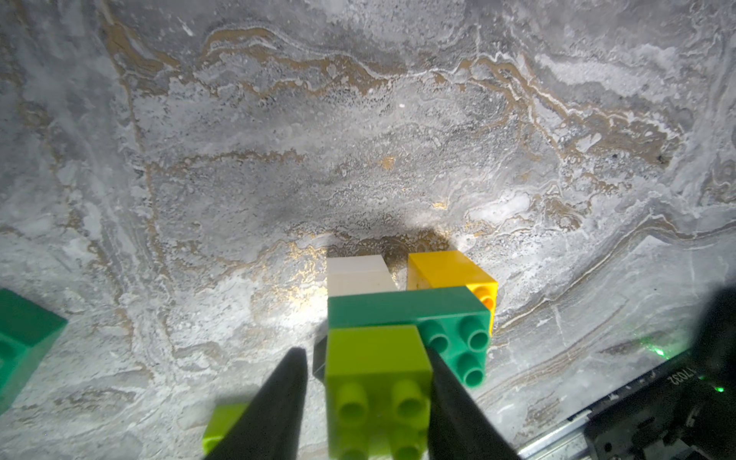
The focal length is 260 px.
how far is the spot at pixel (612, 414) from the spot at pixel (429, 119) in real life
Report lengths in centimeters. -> 27 cm.
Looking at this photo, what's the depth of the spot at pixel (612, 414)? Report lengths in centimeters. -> 21 cm.
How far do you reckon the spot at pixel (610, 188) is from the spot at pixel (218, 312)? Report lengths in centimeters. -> 24 cm.
